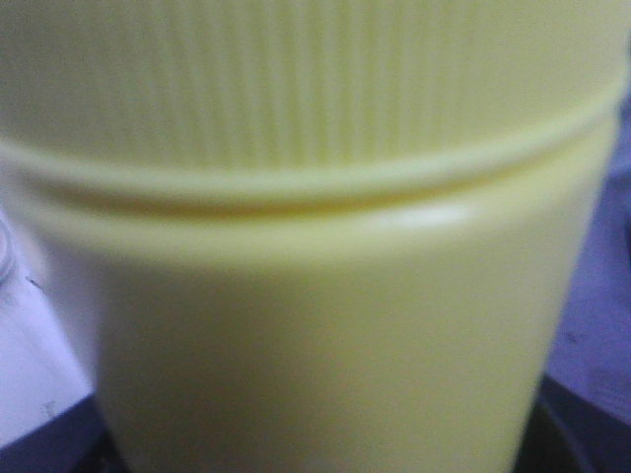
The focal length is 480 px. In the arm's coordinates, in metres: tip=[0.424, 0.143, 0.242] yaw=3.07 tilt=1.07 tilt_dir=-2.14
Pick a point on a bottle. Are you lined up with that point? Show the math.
Bottle: at (314, 209)
Where the gripper would land if lowered straight down: (325, 358)
Error right in the picture ~ -0.043 m
Error up in the picture ~ 0.002 m
Picture right, in the arm's axes = (cos(yaw), sin(yaw)) = (cos(3.07), sin(3.07)) = (-0.997, 0.072)
Picture up, in the arm's axes = (-sin(yaw), cos(yaw)) = (-0.072, -0.997)
Move = error right * picture right + error up * picture up = -0.043 * (-0.997, 0.072) + 0.002 * (-0.072, -0.997) = (0.043, -0.005) m
New position = tip + move = (0.424, 0.143) + (0.043, -0.005) = (0.467, 0.138) m
Distance to move = sqrt(0.043**2 + (-0.005)**2) = 0.043 m
Lined up (within 0.02 m)? 0.043 >= 0.02, so no
